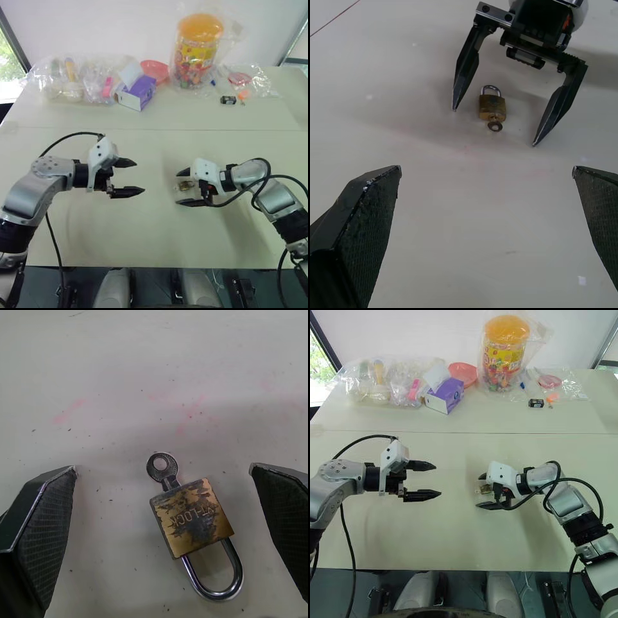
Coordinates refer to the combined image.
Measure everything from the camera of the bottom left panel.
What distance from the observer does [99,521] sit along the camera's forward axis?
0.101 meters

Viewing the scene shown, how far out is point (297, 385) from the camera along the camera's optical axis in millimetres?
137

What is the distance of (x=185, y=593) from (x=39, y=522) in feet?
0.190

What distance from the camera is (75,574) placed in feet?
0.300

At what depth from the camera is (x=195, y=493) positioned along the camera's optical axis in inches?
3.60

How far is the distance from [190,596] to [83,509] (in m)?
0.052

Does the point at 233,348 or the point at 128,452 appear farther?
the point at 233,348

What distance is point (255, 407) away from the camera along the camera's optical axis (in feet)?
0.426

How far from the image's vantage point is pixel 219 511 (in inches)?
3.55

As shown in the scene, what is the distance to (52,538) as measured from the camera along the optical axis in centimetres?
7.2

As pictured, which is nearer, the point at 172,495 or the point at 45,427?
the point at 172,495

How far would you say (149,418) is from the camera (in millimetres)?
121

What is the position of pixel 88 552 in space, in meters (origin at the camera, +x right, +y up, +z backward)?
(-0.025, -0.034, -0.096)

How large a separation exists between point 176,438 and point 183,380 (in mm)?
34

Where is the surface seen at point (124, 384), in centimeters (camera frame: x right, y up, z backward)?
(-1.5, 4.0, -12.7)

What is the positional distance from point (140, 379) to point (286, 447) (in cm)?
7.8
